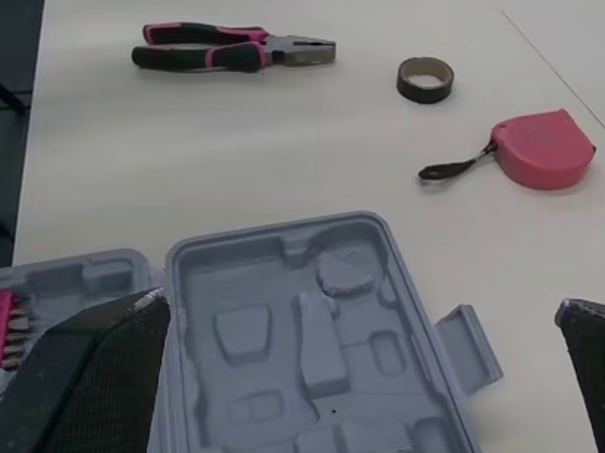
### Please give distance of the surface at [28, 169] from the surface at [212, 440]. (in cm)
From the surface at [28, 169] to the surface at [212, 440] it is 23.7 centimetres.

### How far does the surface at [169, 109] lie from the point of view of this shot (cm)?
The surface at [169, 109] appears at a camera distance of 42.1 centimetres.

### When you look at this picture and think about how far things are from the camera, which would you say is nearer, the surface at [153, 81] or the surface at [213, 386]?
Weighing the surface at [153, 81] against the surface at [213, 386] for camera distance, the nearer is the surface at [213, 386].

